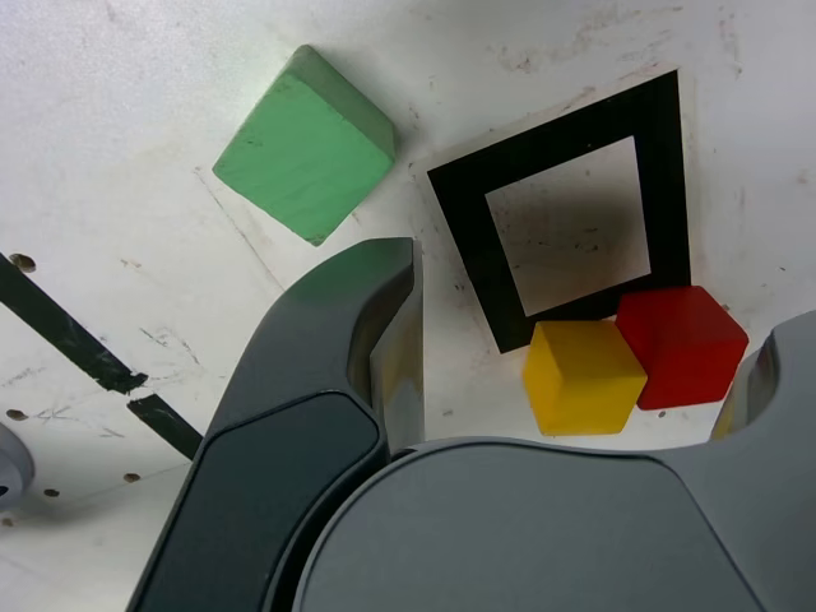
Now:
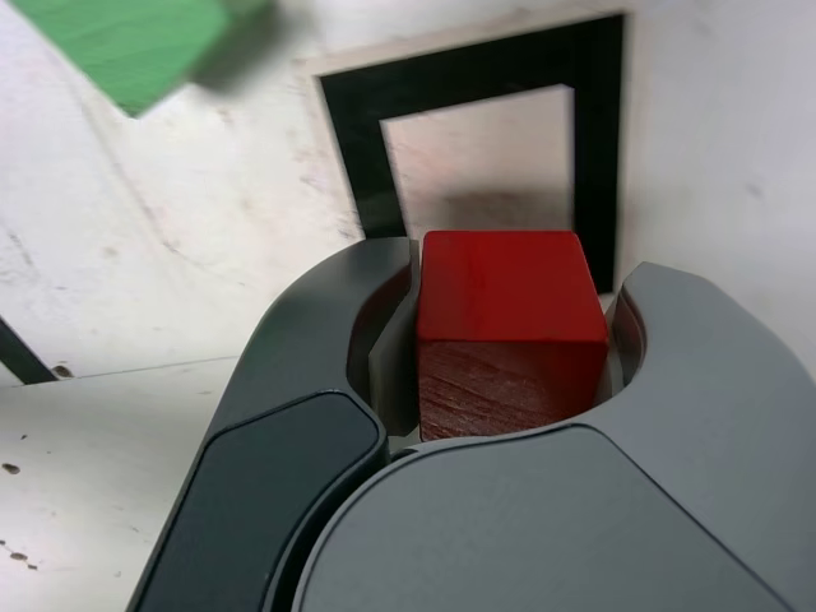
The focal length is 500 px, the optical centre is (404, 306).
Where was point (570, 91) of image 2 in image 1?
[632, 138]
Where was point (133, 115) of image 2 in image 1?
[316, 244]
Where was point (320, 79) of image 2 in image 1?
[428, 173]
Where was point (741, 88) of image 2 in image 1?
[777, 106]
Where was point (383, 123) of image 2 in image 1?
[487, 196]
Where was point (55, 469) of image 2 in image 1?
hidden
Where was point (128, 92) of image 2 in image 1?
[313, 229]
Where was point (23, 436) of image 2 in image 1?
hidden
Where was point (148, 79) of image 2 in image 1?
[329, 216]
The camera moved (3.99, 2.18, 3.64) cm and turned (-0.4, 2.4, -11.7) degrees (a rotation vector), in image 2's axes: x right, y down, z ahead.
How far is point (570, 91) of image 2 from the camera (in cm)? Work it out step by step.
Same point in image 1: (632, 138)
Lens distortion: small
With the camera's turn undone = (632, 138) rotated by (0.4, -2.4, 11.7) degrees = (637, 184)
Shift in y = 184 - 91 = 93 px
Pixels from centre = 184 - 306 = -122 px
Depth = (focal length * move down - pixels from centre * move ahead) / shift = (500 * 2.18 - (-122) * 3.64) / 93 = (1090 - (-444.08)) / 93 = 1534.08 / 93 = 16.5 cm
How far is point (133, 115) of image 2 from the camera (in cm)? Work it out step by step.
Same point in image 1: (316, 244)
Lens distortion: small
With the camera's turn undone = (316, 244) rotated by (0.4, -2.4, 11.7) degrees = (309, 221)
Shift in x = 309 - 133 = 176 px
Pixels from centre = 309 - 404 = -95 px
Depth = (focal length * move right - pixels from centre * move ahead) / shift = (500 * 3.99 - (-95) * 3.64) / 176 = (1995 - (-345.8)) / 176 = 2340.8 / 176 = 13.3 cm
